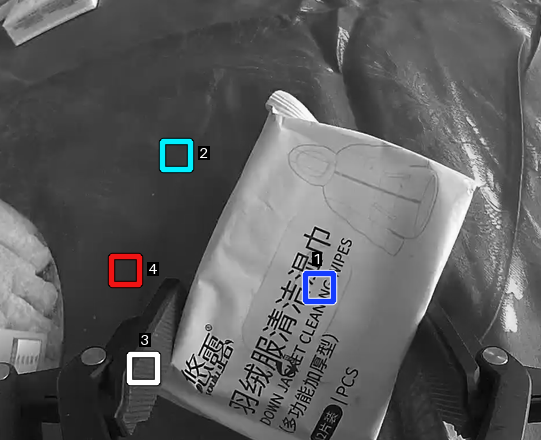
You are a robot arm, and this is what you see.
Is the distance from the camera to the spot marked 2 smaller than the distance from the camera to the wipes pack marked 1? no
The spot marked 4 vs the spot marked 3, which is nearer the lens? the spot marked 3
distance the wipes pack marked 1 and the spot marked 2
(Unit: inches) 3.3 in
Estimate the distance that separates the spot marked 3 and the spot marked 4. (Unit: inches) 2.4 in
